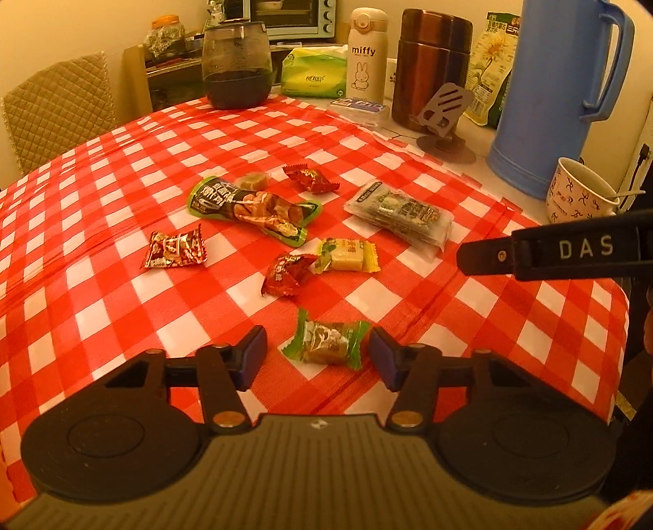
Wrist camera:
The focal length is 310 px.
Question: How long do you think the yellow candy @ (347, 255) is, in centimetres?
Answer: Roughly 4.3 centimetres.

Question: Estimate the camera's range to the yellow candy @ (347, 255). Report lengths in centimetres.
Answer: Roughly 20.9 centimetres.

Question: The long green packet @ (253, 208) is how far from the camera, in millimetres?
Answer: Roughly 229 millimetres.

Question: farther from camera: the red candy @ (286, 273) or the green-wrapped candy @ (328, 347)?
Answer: The red candy.

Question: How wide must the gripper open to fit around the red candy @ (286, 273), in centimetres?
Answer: Roughly 2.3 centimetres.

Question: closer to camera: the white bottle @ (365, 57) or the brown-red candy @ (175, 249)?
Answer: The brown-red candy.

